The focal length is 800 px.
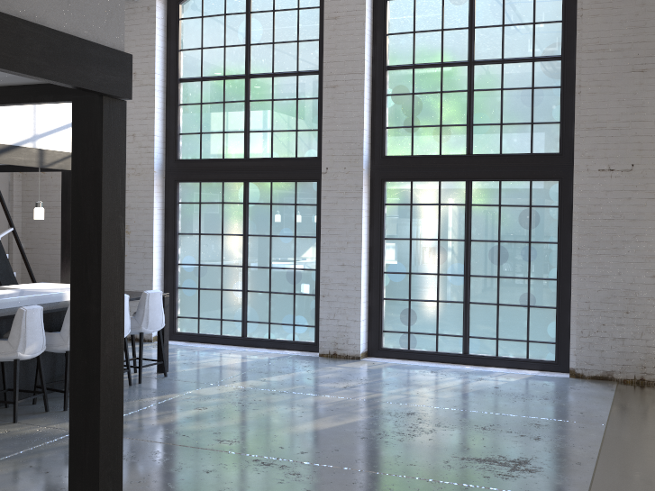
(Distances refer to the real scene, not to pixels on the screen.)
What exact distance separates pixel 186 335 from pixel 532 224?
4.89m

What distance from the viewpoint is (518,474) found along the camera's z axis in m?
5.41

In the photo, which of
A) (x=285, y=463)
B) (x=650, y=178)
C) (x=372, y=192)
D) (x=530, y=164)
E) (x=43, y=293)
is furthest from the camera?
(x=372, y=192)

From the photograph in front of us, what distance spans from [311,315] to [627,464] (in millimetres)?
5314

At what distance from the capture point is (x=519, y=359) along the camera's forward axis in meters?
9.30

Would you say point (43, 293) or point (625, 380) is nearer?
point (43, 293)

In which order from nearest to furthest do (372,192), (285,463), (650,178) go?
(285,463), (650,178), (372,192)

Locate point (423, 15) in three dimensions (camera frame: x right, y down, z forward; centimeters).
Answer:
(117, -281, 971)

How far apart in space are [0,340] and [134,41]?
17.8ft

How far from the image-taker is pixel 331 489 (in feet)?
16.6

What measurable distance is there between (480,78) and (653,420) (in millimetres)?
4439

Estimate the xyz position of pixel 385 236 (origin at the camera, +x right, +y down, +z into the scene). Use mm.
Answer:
(721, -113, 9965)

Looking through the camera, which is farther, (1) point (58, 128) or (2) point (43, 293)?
(1) point (58, 128)

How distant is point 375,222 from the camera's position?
995 centimetres

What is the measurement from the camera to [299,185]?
10.4m

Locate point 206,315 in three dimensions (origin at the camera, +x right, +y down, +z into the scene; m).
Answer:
(-1.65, 0.96, 10.98)

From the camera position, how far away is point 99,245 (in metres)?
3.29

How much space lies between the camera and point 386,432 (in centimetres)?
643

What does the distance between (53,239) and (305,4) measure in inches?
193

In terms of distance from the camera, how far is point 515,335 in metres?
9.37

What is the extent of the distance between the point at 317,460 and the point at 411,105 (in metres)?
5.37

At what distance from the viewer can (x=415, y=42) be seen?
32.0ft

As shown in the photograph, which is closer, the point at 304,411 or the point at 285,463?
the point at 285,463
